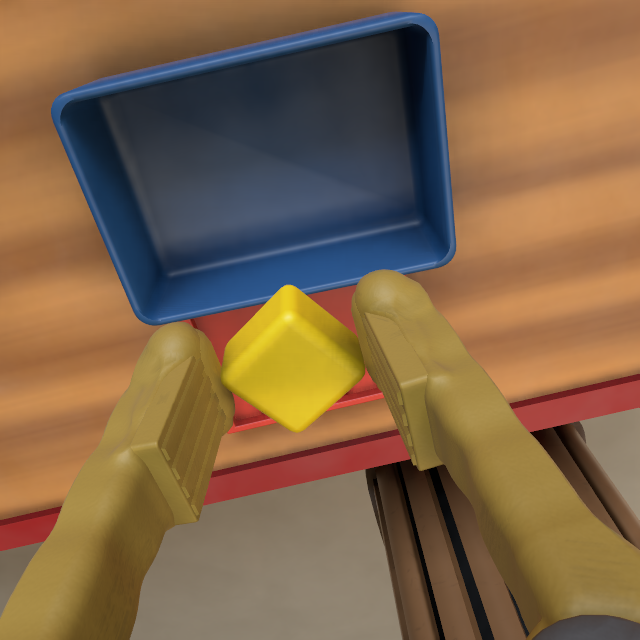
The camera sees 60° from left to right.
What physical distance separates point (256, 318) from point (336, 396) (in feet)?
0.088

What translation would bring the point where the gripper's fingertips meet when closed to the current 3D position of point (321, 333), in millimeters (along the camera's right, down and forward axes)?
(8, -5, -11)

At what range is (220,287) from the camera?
0.775 ft

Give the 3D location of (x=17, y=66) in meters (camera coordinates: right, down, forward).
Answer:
(-0.117, -0.098, 0.215)

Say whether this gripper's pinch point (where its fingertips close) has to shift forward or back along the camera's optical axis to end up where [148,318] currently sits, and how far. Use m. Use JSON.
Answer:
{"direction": "forward", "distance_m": 0.086}

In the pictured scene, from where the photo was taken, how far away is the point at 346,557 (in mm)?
1622

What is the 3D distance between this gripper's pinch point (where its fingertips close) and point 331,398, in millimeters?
15

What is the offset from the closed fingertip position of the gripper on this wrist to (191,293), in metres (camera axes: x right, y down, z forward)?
(-0.048, -0.019, 0.101)

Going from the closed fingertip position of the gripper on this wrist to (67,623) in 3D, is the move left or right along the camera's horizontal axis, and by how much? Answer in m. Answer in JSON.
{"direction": "left", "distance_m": 0.027}

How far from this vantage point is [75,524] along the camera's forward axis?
9.0cm

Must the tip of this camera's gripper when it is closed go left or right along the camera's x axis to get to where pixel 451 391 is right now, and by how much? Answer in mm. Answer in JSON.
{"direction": "right", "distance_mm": 29}

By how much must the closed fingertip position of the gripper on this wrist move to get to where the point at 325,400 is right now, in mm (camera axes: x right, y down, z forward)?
(8, 11, -4)

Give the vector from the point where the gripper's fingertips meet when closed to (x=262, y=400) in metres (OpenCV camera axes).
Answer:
(-0.006, 0.011, -0.005)

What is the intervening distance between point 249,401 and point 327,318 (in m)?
0.027

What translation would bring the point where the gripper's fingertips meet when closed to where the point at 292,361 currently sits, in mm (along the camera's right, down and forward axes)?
(1, 2, -10)

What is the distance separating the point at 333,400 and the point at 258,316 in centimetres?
2.7

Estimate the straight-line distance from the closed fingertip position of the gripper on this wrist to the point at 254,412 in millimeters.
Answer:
173

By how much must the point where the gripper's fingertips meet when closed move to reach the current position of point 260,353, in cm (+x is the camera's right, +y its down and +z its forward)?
(-0.6, 0.0, -1.1)

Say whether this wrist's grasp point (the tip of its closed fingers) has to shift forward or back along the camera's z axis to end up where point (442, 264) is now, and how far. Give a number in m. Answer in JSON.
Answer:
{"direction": "forward", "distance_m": 0.082}

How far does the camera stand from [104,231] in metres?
0.203
